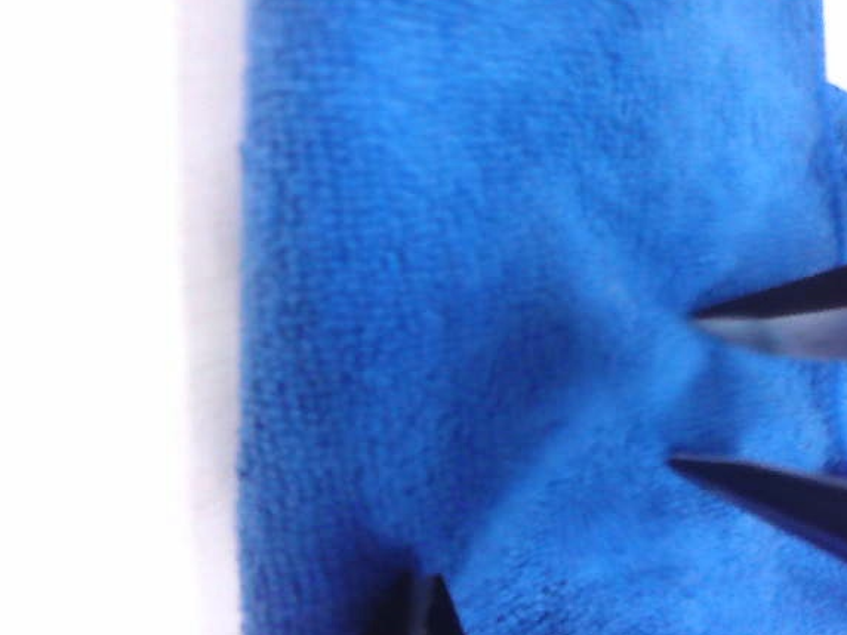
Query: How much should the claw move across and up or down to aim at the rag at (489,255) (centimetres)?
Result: Right 0.9 centimetres / up 3.6 centimetres
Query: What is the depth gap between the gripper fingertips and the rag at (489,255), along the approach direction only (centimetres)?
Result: 3.3 centimetres
